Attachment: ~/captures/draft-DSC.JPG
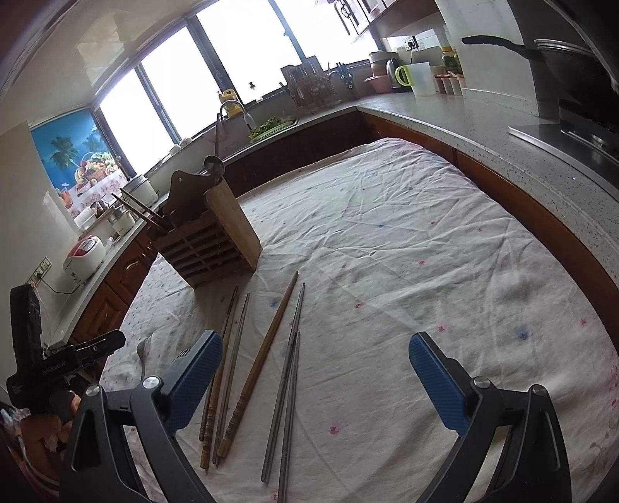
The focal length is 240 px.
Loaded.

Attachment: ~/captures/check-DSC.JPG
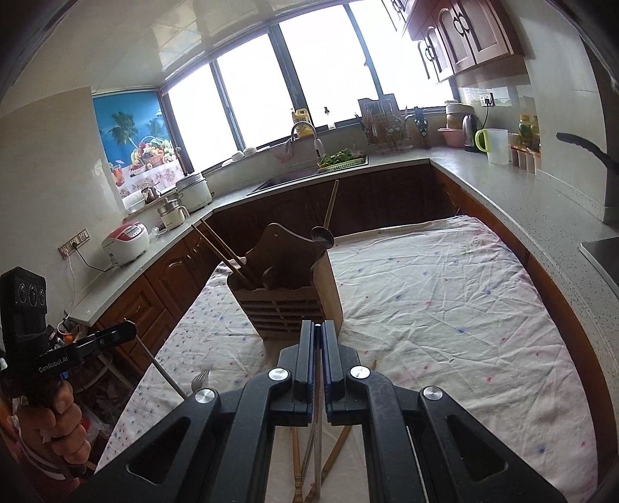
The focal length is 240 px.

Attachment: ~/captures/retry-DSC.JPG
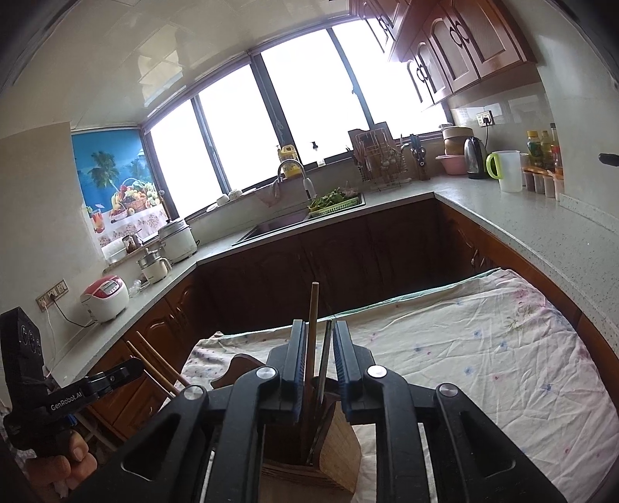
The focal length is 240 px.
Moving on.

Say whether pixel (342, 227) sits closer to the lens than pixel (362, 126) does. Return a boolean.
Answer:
true
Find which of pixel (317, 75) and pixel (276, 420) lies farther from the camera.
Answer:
pixel (317, 75)
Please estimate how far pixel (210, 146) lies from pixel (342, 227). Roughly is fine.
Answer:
~1.51 m
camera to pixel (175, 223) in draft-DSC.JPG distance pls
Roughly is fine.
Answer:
~0.30 m
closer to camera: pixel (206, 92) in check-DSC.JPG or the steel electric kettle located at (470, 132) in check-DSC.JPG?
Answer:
the steel electric kettle located at (470, 132) in check-DSC.JPG
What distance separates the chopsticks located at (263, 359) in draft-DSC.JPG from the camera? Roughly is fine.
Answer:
~0.23 m
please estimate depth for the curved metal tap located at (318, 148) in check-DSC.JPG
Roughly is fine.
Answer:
~1.57 m
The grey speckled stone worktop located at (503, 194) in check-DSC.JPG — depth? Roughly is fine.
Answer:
~0.50 m
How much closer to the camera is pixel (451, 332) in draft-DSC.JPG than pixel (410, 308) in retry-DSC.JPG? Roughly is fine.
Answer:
0.26 m
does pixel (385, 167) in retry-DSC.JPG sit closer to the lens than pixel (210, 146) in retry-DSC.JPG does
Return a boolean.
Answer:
true
